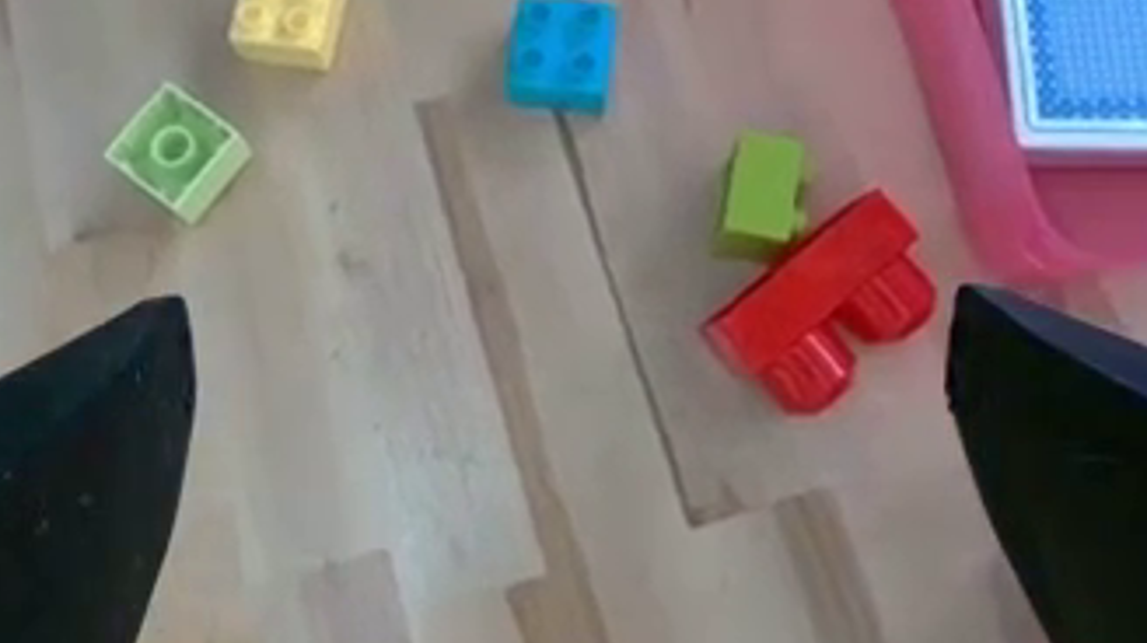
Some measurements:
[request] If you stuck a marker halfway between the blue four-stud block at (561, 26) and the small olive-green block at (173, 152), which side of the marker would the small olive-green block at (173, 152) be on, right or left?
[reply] Left
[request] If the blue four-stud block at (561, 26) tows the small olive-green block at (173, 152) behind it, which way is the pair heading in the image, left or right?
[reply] Right
